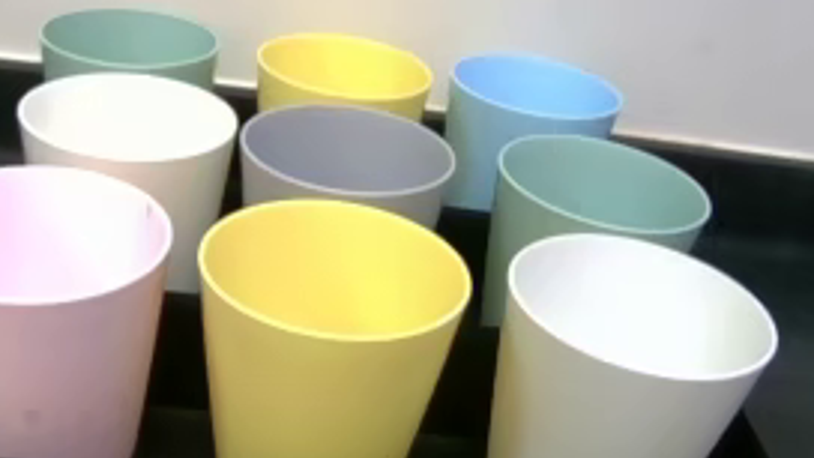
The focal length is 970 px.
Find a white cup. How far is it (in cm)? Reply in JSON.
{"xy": [635, 330], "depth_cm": 31.2}
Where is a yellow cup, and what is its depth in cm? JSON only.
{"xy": [336, 285], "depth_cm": 30.3}
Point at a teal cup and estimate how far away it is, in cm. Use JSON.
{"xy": [585, 187], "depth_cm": 37.9}
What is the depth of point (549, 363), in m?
0.261
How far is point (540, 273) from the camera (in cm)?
30.6
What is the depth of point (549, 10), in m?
0.457
